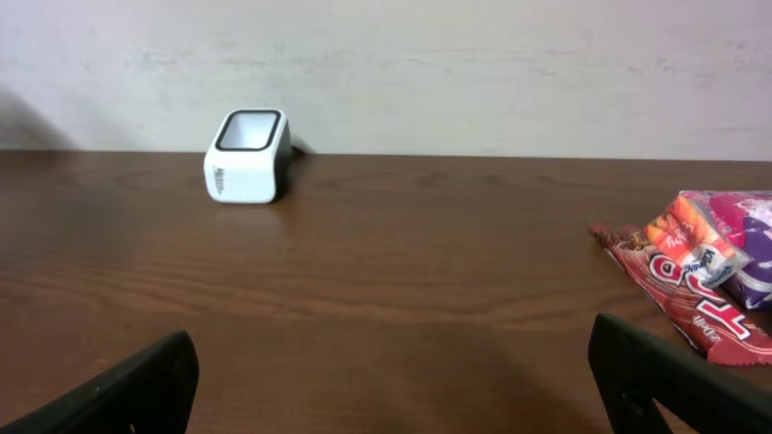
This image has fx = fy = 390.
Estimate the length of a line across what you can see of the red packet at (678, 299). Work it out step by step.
Real size ≈ 4.0 cm
Edges: (666, 314), (699, 276)
Size in pixels = √((699 - 666)² + (314 - 276)²) = 50 px
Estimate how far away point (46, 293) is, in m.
0.358
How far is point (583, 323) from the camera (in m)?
0.318
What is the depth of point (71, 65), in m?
0.580
